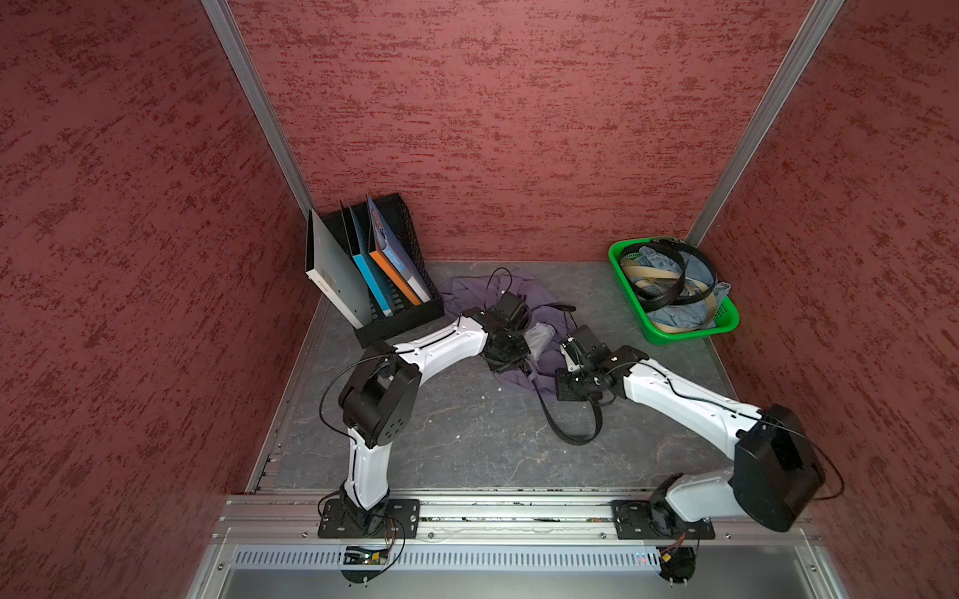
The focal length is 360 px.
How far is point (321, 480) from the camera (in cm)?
80.2
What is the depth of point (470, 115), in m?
0.876
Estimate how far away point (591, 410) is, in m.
0.876
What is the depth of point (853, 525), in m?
0.675
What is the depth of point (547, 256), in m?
1.254
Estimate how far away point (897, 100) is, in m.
0.603
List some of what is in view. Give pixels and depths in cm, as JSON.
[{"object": "blue denim jeans", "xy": [679, 289], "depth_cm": 98.8}, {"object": "black perforated file rack", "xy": [379, 234], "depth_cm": 88.0}, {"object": "orange folder", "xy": [388, 271], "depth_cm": 89.6}, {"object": "cyan folder", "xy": [371, 271], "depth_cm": 86.4}, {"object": "green plastic basket", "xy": [726, 317], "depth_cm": 101.2}, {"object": "blue white folder", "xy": [386, 238], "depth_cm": 85.1}]
